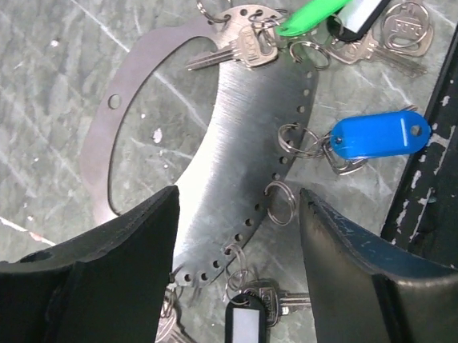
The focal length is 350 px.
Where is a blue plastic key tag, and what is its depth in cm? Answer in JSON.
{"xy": [389, 134], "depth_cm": 17.4}
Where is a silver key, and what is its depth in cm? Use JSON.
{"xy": [243, 50], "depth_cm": 19.5}
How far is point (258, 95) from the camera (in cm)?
19.2
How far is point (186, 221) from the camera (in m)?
0.193
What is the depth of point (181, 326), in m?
0.189
